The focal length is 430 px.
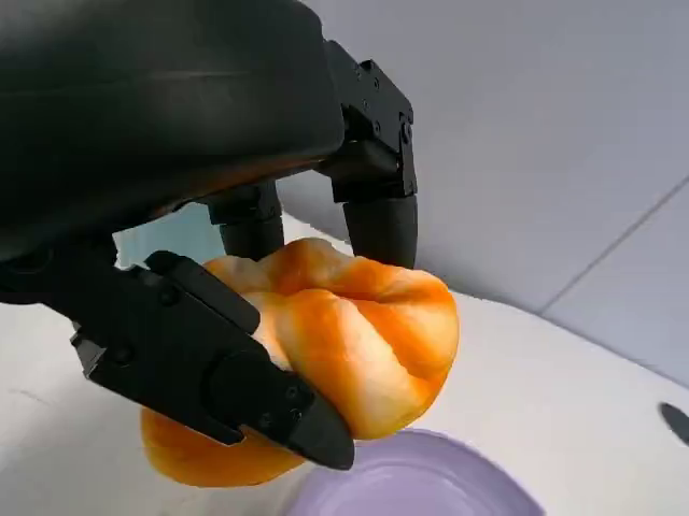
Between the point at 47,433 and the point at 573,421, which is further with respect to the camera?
the point at 573,421

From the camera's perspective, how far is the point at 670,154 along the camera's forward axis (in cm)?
35.9

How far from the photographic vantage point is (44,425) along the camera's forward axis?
0.207 meters

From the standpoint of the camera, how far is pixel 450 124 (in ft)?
1.259

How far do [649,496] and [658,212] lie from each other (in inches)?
9.79

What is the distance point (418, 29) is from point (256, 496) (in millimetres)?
354

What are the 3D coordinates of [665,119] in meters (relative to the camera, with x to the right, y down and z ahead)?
(0.260, -0.116, 0.345)

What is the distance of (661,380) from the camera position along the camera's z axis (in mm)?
499

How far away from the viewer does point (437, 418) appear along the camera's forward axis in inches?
12.43

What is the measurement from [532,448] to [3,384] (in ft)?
1.157

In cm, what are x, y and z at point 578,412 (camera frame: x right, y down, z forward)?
(21.2, 14.3, 39.1)

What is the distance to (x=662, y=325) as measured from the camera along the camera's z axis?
460 mm

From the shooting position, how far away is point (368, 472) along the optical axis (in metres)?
0.250

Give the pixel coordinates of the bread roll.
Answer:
[345, 344]

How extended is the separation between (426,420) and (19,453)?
0.240 metres

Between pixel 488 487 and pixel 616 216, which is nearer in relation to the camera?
pixel 488 487

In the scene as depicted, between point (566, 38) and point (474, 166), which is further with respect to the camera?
point (474, 166)

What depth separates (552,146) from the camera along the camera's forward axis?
376 millimetres
